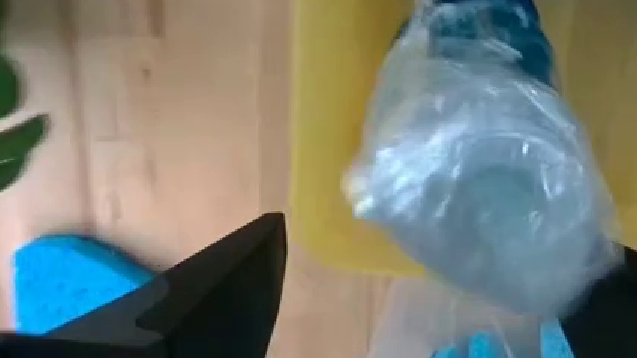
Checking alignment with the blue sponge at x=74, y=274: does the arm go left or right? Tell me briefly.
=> Pretty sure it's left.
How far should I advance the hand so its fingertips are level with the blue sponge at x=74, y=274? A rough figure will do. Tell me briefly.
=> 0.11 metres along the approach axis.
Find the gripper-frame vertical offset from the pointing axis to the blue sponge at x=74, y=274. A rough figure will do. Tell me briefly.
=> Move the gripper 0.08 metres down.
